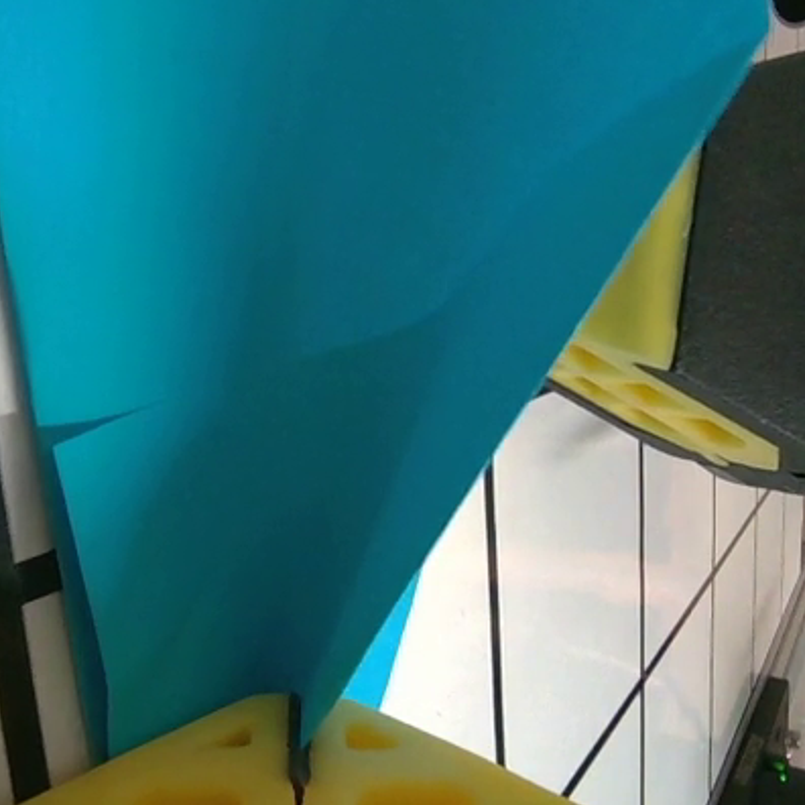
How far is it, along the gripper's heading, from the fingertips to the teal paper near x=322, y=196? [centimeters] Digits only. 1.2
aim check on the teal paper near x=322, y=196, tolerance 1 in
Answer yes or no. No.
